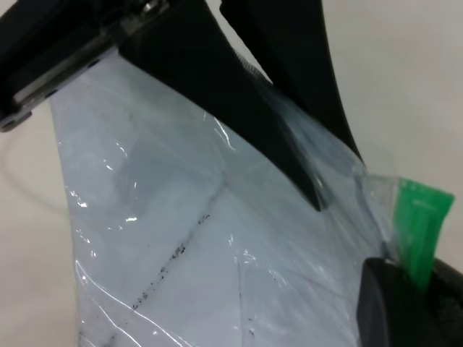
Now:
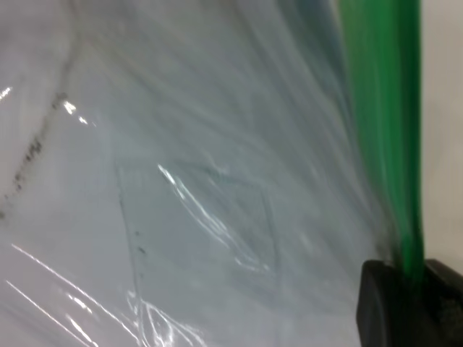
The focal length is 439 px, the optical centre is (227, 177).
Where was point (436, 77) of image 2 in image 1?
out of view
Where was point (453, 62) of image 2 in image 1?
out of view
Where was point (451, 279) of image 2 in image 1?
on the gripper
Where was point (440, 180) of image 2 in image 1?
out of view
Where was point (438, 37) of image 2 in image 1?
out of view
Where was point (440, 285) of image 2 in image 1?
on the gripper
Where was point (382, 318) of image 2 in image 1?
on the gripper
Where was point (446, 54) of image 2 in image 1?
out of view
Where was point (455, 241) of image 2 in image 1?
out of view
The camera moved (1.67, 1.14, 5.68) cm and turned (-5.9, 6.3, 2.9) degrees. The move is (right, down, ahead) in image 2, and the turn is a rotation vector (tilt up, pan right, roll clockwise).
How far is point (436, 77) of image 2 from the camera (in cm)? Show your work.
Match in image 1: out of view, so can't triangulate
Depth by eye ≈ 25.3 cm
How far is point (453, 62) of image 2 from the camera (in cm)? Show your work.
Match in image 1: out of view, so can't triangulate
Depth by eye ≈ 25.5 cm
